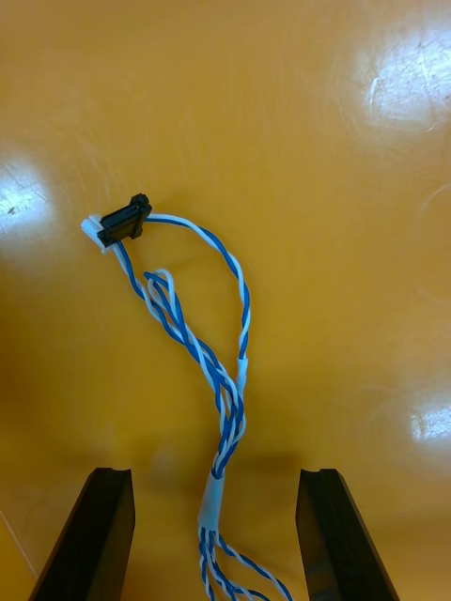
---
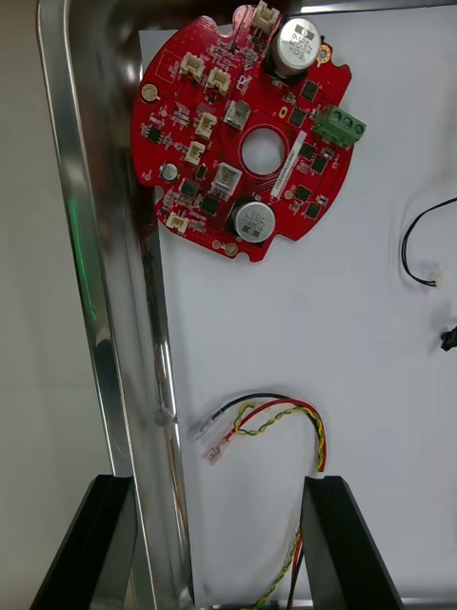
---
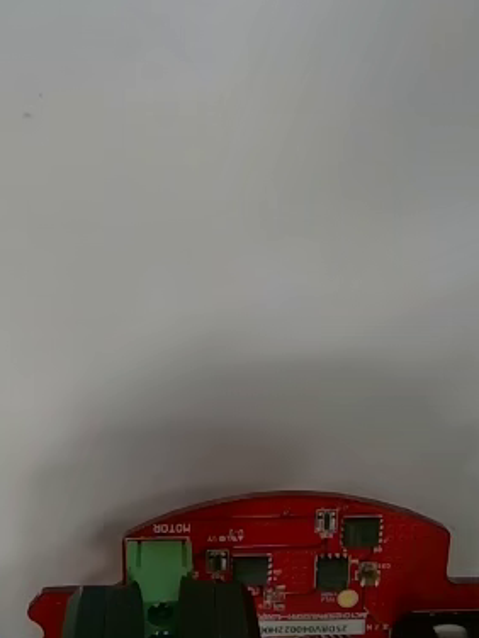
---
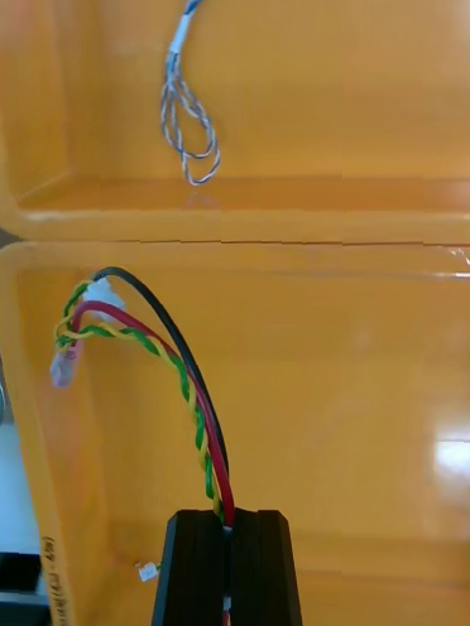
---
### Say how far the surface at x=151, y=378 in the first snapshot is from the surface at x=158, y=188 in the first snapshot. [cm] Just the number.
5.2

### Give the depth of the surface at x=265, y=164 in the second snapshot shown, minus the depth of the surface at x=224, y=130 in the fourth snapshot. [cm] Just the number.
-11.9

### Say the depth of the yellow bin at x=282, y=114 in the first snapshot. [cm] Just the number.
8.4

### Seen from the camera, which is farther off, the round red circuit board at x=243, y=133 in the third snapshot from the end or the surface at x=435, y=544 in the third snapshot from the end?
surface at x=435, y=544 in the third snapshot from the end

